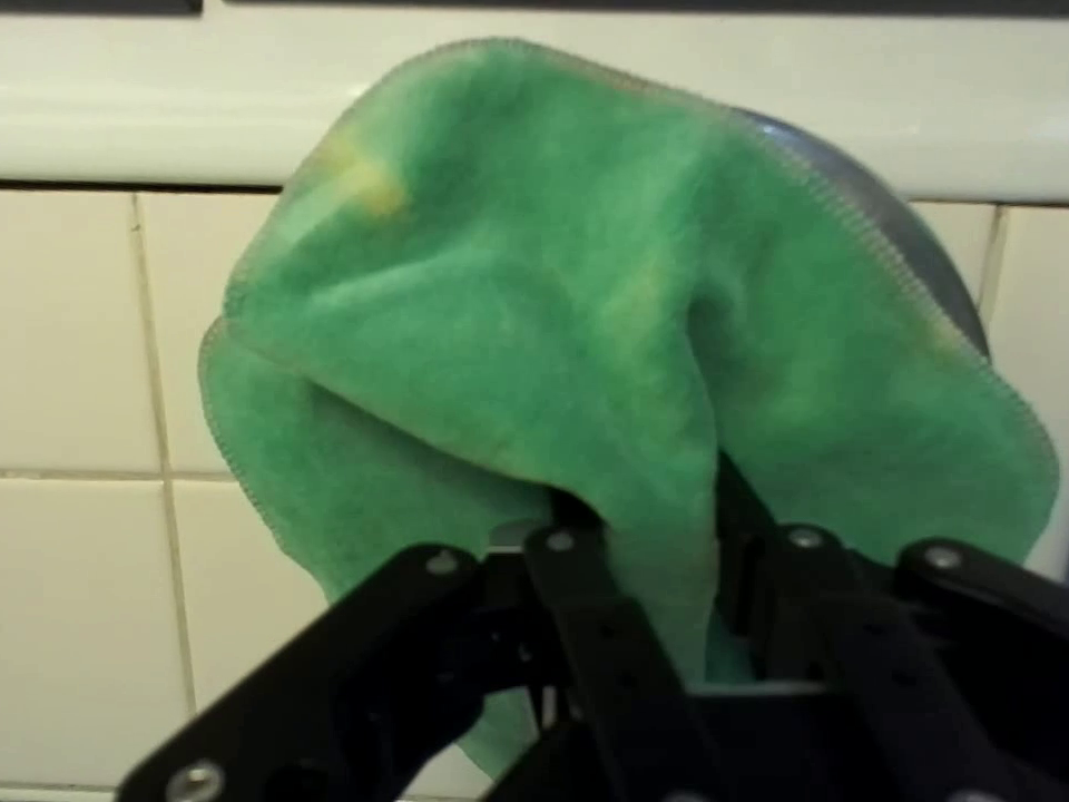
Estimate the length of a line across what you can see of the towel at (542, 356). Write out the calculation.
Real size ≈ 17.1 cm
Edge pixels: (238, 260), (1050, 516)
Size in pixels = √((1050 − 238)² + (516 − 260)²) = 851 px
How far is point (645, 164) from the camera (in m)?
0.150
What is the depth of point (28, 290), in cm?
22.4
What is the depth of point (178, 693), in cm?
25.8
